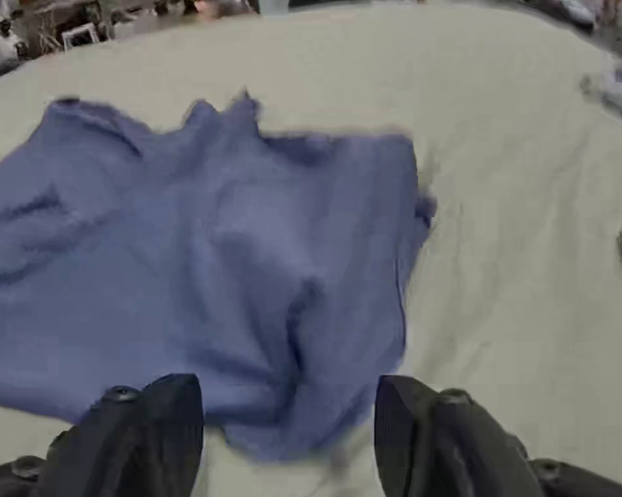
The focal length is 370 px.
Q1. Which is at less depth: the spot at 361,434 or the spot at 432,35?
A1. the spot at 361,434

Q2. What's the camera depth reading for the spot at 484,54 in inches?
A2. Roughly 21.6 in from the viewpoint.

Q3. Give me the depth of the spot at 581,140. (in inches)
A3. It's 13.3 in away.

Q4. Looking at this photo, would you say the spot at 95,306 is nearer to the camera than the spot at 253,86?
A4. Yep

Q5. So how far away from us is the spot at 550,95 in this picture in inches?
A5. Estimated at 16.6 in.

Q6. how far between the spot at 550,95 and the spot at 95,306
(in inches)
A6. The distance is about 23.0 in.

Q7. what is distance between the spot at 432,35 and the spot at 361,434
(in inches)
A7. Approximately 28.9 in.

